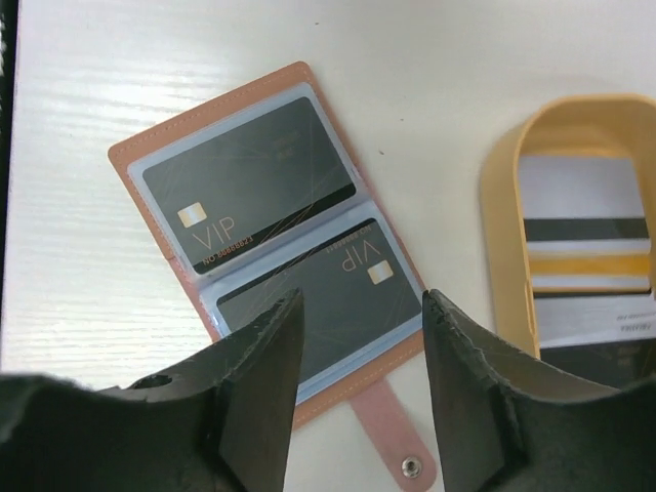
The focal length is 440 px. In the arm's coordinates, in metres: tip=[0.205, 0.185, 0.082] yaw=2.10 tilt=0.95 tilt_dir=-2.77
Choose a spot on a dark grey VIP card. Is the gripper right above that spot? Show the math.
Dark grey VIP card: pixel (249, 183)
Where the gripper would land: (334, 288)
Offset right in the picture ≈ -0.040 m
Offset up in the picture ≈ 0.050 m
Picture right, in the arm's axes = (cos(yaw), sin(yaw)) = (cos(2.10), sin(2.10)) = (-0.505, 0.863)
Picture up, in the arm's axes = (-sin(yaw), cos(yaw)) = (-0.863, -0.505)
Move = offset right × picture right + offset up × picture up = -0.040 × (-0.505, 0.863) + 0.050 × (-0.863, -0.505) = (-0.023, -0.060) m
Goal = tip + move = (0.205, 0.185) + (-0.023, -0.060) = (0.182, 0.125) m
Distance to move = √((-0.023)² + (-0.060)²) = 0.064 m
Lined up (within 0.02 m)? 0.064 ≥ 0.02, so no
